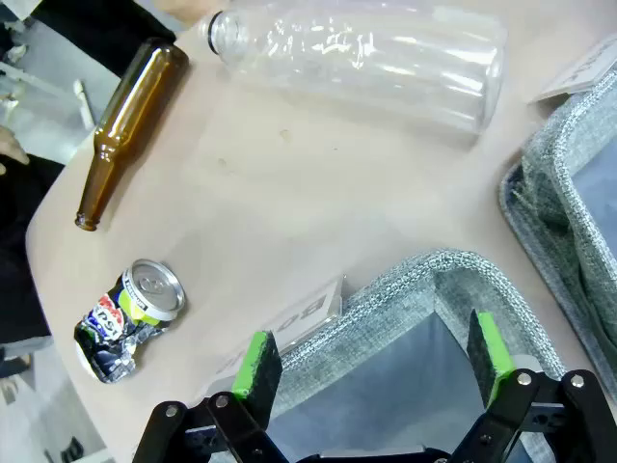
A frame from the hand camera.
Which is closer: the spot at pixel 468,80, the spot at pixel 93,36?
The spot at pixel 468,80

Work out how far the spot at pixel 150,244 is from the spot at pixel 464,25.
340 millimetres

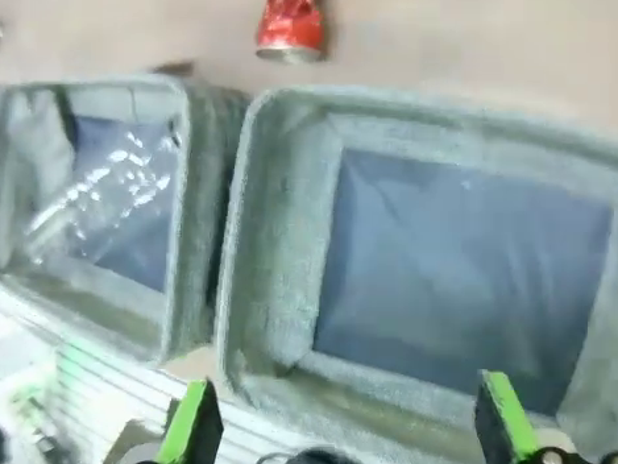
Which is closer: the spot at pixel 29,328, the spot at pixel 110,203?
The spot at pixel 110,203

Work out how far the spot at pixel 17,451 is from the spot at pixel 79,90.
788 millimetres

